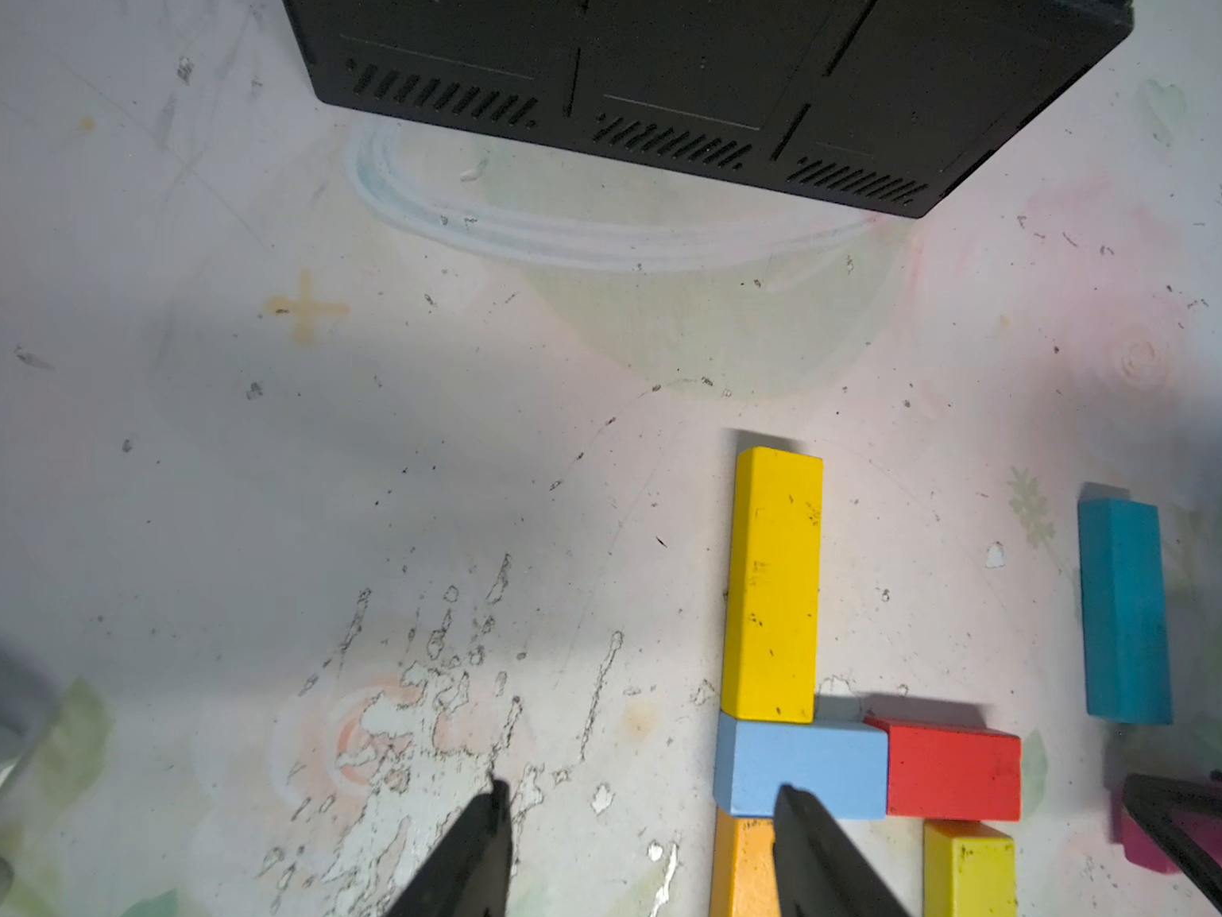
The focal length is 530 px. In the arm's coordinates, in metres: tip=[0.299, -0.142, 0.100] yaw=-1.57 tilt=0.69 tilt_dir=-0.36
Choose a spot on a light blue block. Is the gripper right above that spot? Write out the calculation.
Light blue block: at (802, 763)
Going straight down, the gripper lands at: (570, 688)
Offset right in the image ≈ 0.078 m
Offset up in the image ≈ -0.024 m
Image right, in the arm's axes = (cos(yaw), sin(yaw)) = (cos(-1.57), sin(-1.57)) = (0.001, -1.000)
Image up, in the arm's axes = (-sin(yaw), cos(yaw)) = (1.000, 0.001)
Move = offset right × image right + offset up × image up = 0.078 × (0.001, -1.000) + (-0.024) × (1.000, 0.001) = (-0.024, -0.078) m
Target = tip + move = (0.299, -0.142) + (-0.024, -0.078) = (0.275, -0.220) m
Distance to move = √((-0.024)² + (-0.078)²) = 0.082 m
Lined up (within 0.02 m)? 0.082 ≥ 0.02, so no
